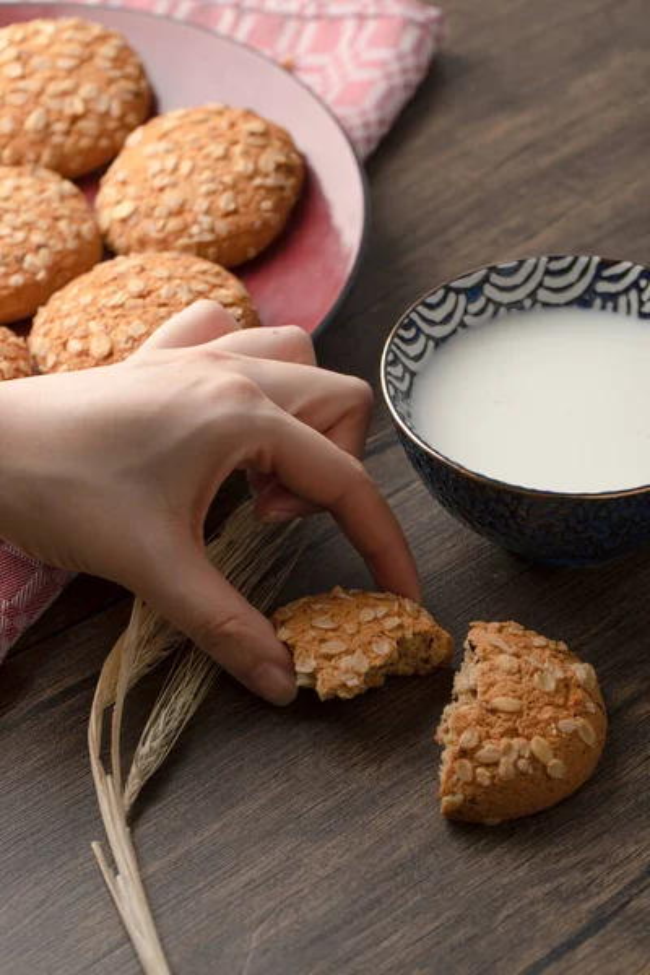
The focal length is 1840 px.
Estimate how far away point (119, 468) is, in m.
0.601
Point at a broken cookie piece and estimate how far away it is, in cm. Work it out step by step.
Position in the image: (517, 725)
Opposite edges: (488, 824), (545, 637)
Span in the image = sqrt((545 - 488)**2 + (824 - 637)**2) = 195 px
True span ~ 6.3 cm
Distance = focal length * true span / span in the image = 1840 * 6.3 / 195 = 59.4 cm
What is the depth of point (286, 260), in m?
0.811
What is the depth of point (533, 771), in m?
0.584
